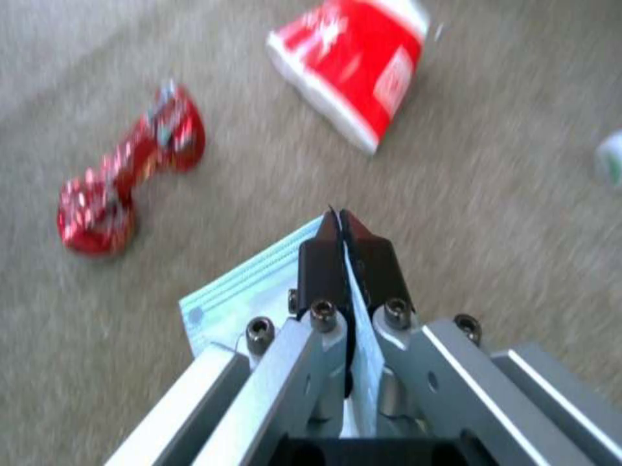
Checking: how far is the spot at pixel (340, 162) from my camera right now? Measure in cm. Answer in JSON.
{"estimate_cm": 26.9}

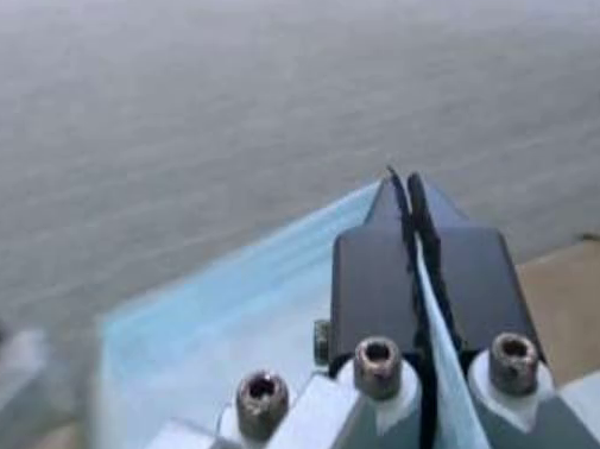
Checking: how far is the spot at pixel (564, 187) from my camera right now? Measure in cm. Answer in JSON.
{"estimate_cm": 102.6}

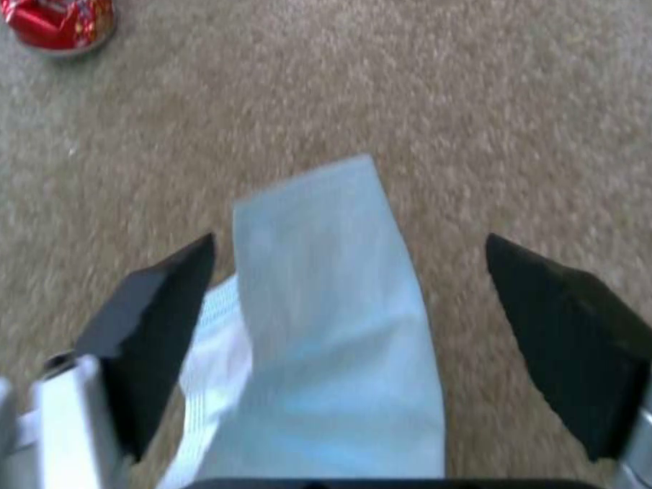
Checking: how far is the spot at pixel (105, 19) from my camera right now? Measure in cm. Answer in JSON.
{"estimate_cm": 17.9}

